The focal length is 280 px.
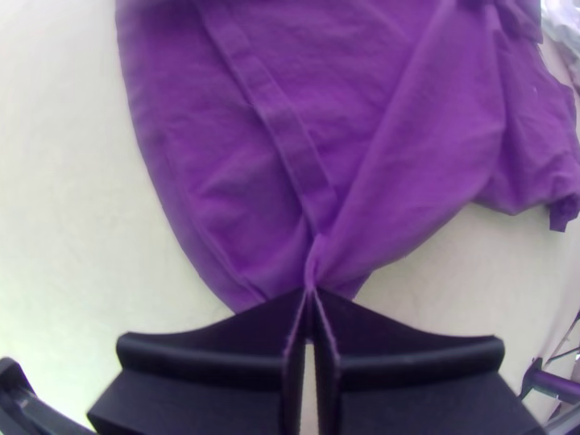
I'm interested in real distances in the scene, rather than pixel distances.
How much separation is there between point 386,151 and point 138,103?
14.4 cm

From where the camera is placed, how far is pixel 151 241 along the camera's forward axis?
131mm

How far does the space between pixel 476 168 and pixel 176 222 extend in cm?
19.7

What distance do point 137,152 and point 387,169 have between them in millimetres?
138

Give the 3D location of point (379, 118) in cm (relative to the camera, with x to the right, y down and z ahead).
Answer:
(5.5, -6.2, 15.9)

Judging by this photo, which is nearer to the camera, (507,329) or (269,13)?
(269,13)

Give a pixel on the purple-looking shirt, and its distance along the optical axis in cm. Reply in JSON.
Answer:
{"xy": [416, 153], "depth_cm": 15.1}

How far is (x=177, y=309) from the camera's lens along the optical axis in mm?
133

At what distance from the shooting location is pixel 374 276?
0.158 meters

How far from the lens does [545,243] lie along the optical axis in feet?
0.698

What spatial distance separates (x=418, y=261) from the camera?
0.545 feet

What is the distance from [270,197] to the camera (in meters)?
0.147

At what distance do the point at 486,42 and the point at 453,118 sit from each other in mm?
125

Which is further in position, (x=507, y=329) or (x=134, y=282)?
(x=507, y=329)

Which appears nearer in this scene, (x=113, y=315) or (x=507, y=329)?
(x=113, y=315)

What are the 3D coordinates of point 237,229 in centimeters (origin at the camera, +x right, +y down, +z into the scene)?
(-2.7, 0.6, 14.2)

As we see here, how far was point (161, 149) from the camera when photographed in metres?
0.133

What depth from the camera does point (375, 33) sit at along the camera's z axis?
15.8cm
